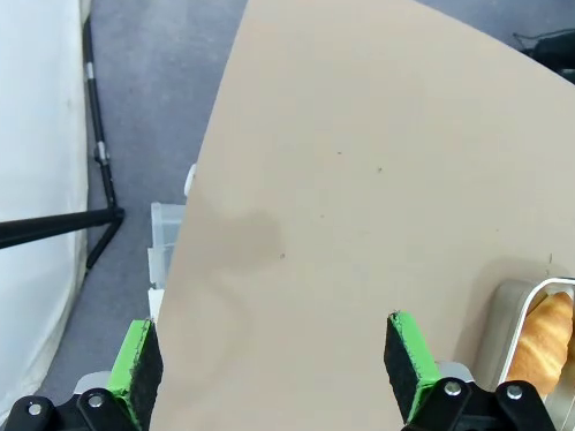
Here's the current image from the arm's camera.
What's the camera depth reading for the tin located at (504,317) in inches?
11.6
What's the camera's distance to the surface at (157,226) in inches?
42.7
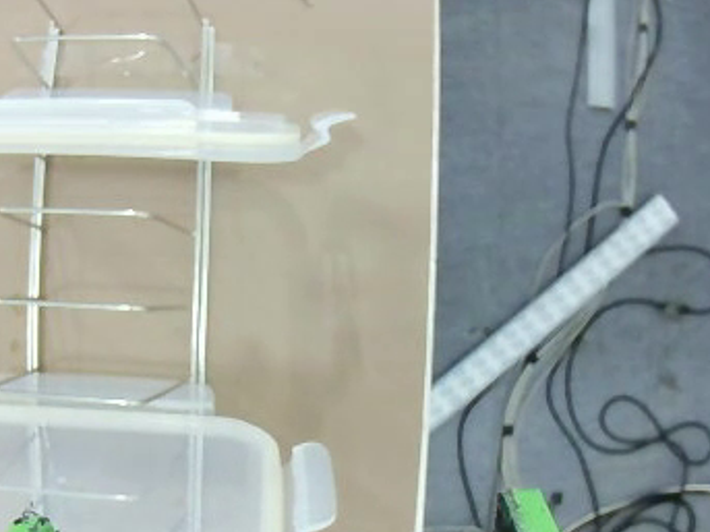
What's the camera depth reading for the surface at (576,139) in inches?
52.5
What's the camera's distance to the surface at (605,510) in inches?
52.2
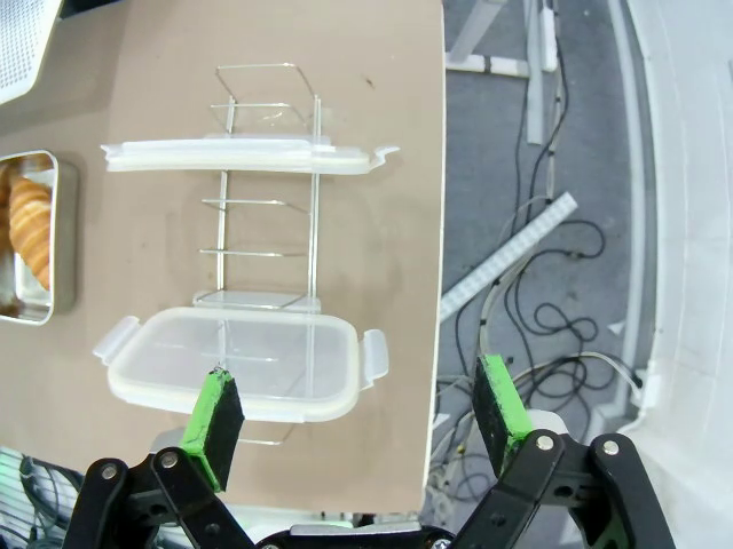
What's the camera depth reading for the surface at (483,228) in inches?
50.6
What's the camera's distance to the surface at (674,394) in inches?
42.4
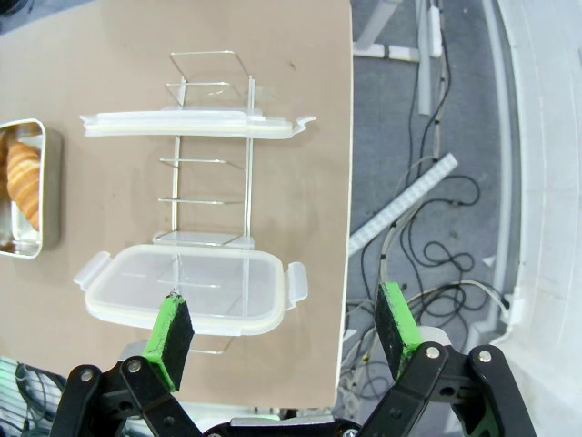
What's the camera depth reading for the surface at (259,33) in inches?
14.6
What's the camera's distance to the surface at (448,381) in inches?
3.3
